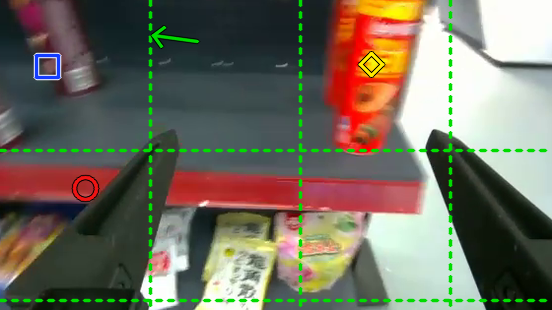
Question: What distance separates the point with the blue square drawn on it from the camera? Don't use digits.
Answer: Four hundred ninety-eight millimetres.

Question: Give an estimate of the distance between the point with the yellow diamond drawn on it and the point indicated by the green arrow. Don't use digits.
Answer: Four hundred twenty-eight millimetres.

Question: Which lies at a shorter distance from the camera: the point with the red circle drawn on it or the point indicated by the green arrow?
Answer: The point with the red circle drawn on it.

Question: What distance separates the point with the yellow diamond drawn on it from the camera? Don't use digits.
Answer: Three hundred fifty-five millimetres.

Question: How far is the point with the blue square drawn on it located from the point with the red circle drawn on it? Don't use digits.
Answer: Two hundred forty-two millimetres.

